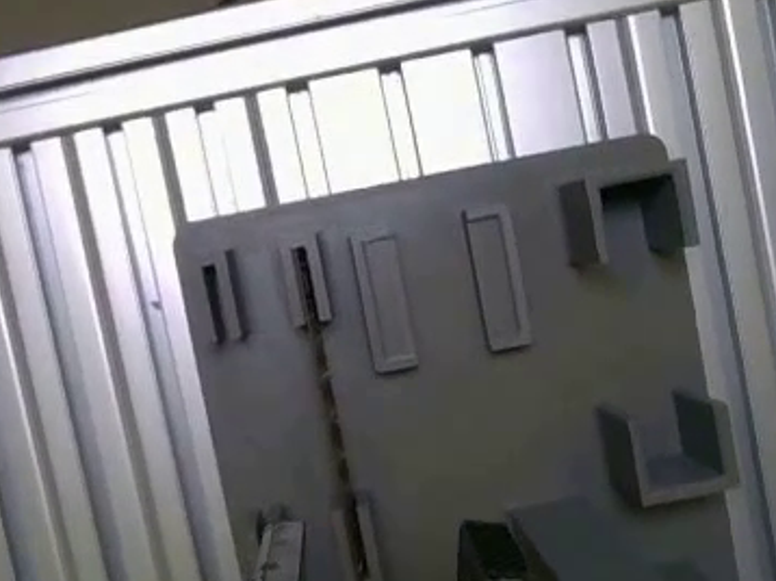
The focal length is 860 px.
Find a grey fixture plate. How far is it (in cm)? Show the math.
Pixel: (503, 311)
Endpoints: (222, 475), (702, 380)
Size in pixels = sqrt((702 - 222)**2 + (475 - 380)**2) = 489 px
Actual size ~ 20.4 cm
Distance from the camera = focal length * actual size / size in pixels = 860 * 20.4 / 489 = 35.9 cm
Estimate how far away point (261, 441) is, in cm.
35.9
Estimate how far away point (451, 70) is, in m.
0.356
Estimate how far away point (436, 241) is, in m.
0.350
